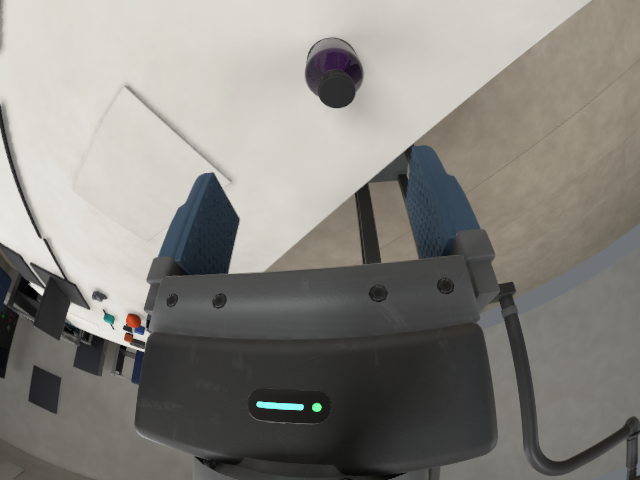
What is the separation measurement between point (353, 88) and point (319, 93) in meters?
0.02

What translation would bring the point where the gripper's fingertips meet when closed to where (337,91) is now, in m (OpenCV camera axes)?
(0.015, -0.073, 0.028)

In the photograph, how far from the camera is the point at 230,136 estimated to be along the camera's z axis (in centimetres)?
28.5

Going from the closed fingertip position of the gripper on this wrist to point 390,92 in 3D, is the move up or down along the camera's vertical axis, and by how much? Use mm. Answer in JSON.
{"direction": "up", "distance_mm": 129}

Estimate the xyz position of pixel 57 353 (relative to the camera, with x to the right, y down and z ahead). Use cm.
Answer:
(-490.8, 212.2, 274.6)

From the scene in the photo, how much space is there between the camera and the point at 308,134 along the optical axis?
28.7 cm

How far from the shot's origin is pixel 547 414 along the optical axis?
246.5 centimetres

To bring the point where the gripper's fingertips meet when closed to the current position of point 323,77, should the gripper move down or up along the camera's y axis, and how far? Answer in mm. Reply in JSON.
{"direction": "up", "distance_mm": 83}

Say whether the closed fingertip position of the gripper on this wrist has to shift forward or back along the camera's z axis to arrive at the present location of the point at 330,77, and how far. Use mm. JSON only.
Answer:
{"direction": "forward", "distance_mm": 20}

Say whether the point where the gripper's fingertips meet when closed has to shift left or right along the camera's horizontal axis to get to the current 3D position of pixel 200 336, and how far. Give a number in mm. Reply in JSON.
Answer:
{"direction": "left", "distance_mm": 30}

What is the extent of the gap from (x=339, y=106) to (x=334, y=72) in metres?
0.03

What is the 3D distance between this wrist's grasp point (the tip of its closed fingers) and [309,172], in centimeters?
21.6

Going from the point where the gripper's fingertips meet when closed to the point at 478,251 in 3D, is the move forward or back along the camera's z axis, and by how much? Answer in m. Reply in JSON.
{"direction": "back", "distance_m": 0.058}

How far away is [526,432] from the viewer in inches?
10.76

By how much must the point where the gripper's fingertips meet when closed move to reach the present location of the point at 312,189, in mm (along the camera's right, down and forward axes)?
(-8, -43, 232)

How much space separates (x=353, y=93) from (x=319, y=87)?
2.3cm

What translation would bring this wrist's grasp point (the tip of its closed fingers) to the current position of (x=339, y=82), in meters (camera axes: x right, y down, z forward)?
(0.016, -0.077, 0.022)

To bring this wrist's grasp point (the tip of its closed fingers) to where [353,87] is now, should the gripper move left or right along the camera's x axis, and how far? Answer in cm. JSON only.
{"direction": "right", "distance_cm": 2.5}

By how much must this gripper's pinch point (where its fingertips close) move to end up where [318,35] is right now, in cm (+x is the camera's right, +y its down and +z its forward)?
(0.1, -16.4, 6.4)

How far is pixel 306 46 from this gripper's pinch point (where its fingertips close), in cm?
17.4
